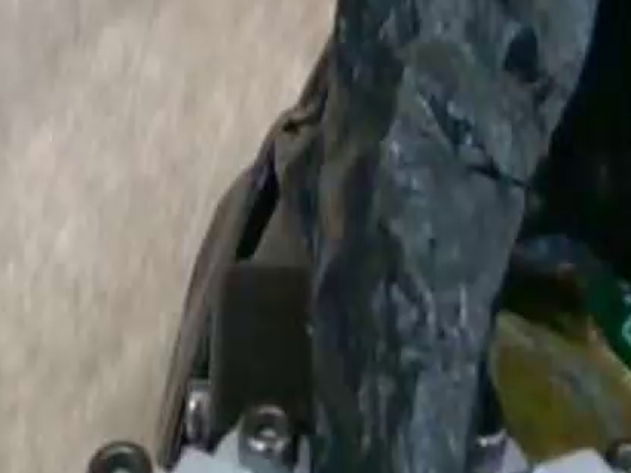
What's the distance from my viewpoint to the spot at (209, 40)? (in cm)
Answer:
40.2 centimetres.
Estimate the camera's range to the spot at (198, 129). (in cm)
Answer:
38.7 centimetres.
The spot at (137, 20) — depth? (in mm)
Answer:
390 millimetres.
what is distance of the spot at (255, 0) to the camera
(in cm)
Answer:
41.8 centimetres.
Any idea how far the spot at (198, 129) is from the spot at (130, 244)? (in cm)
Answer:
6.0 centimetres.
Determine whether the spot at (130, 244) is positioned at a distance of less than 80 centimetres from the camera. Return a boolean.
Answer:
True
